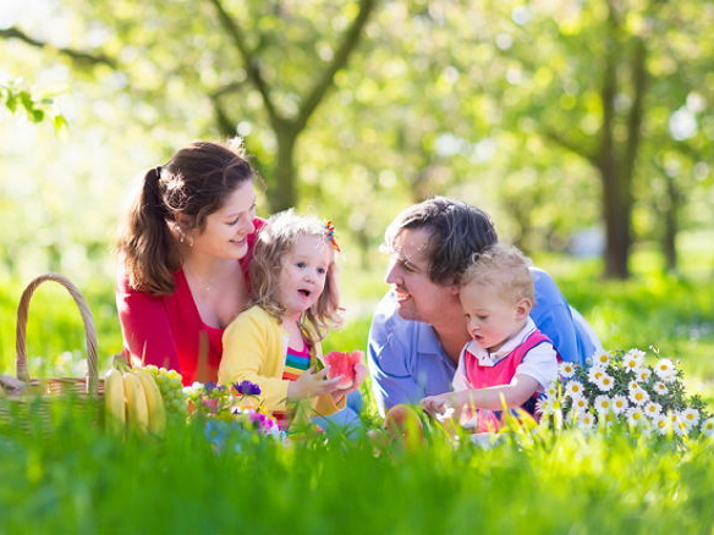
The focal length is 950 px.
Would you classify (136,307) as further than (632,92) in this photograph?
No

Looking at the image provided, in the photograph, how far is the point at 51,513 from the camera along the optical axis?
1.96 m

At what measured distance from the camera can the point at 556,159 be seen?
72.4 feet

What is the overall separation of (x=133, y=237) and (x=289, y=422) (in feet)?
3.91

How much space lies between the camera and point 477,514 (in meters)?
2.13

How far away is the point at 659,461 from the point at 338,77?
11.2 metres

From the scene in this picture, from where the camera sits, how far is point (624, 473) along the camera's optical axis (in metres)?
2.68

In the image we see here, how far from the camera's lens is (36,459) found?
7.54 feet

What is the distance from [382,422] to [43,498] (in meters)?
2.38

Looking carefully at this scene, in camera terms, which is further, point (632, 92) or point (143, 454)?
point (632, 92)

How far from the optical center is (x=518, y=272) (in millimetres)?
3869

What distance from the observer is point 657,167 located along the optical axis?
73.3 ft

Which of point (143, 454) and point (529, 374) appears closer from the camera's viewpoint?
point (143, 454)

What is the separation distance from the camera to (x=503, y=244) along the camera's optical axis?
4.13 meters

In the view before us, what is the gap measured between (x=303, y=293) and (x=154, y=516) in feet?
7.44

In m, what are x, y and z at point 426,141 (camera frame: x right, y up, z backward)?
(1.32, 2.43, -18.24)

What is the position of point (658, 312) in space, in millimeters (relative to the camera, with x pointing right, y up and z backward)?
(3163, -469, -10049)

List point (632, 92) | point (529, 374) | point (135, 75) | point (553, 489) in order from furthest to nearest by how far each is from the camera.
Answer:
point (632, 92) → point (135, 75) → point (529, 374) → point (553, 489)

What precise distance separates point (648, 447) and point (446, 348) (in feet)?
5.31

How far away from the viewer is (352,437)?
3.74 meters

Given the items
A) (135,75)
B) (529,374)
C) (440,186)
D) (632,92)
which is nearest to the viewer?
(529,374)

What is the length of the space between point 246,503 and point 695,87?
14104mm

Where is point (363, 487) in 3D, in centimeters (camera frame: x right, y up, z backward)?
(2, -54, -231)
